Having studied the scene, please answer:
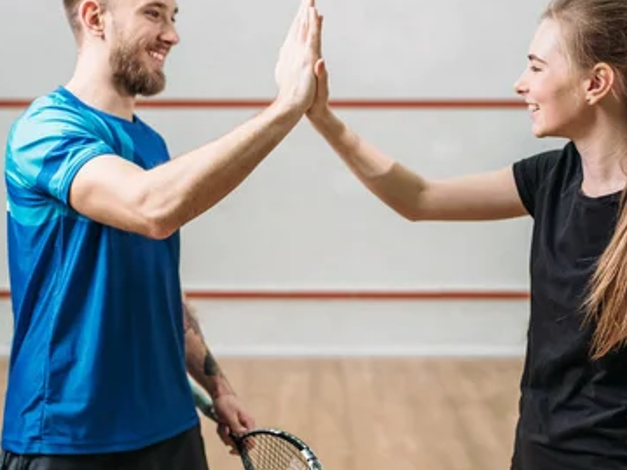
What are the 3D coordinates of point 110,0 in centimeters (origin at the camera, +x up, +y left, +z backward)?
(34, 29, -163)

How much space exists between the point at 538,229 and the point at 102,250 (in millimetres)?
562

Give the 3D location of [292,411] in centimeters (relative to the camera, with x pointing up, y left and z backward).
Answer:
(-63, 7, -403)

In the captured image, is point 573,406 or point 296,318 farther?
point 296,318

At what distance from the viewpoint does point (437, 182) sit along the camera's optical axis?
5.58 feet

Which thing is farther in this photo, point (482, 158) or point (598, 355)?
point (482, 158)

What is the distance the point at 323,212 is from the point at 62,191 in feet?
12.2

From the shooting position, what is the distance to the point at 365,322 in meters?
5.09

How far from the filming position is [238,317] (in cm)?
508

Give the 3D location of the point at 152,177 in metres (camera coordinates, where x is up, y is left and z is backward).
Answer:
(0.07, 0.19, -1.32)

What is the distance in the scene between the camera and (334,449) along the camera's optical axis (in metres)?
3.57

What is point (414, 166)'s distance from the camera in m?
5.05

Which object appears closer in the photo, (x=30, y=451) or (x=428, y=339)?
(x=30, y=451)

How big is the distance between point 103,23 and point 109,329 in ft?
1.50

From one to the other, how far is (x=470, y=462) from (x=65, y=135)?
7.60 feet

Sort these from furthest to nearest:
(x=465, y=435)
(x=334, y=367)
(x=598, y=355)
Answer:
(x=334, y=367) → (x=465, y=435) → (x=598, y=355)

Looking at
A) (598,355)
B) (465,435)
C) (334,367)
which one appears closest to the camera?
(598,355)

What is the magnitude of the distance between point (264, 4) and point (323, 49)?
329 mm

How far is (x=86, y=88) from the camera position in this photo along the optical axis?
5.24 feet

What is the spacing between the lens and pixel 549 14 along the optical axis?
1.45 metres

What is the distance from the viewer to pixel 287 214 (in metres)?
5.08

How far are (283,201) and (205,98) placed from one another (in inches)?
22.7

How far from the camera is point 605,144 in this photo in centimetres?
140
